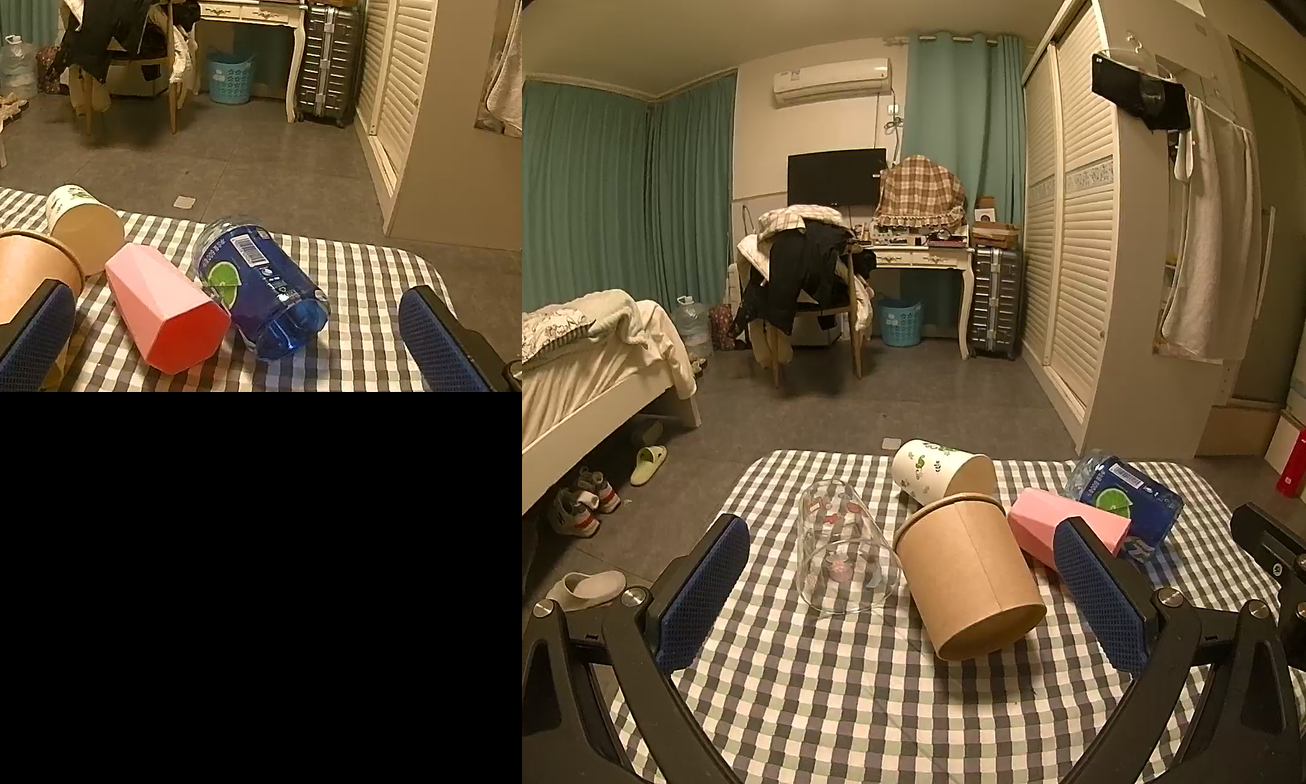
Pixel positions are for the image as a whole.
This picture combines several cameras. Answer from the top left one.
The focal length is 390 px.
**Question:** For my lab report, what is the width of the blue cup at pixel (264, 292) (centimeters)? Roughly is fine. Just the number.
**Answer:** 6

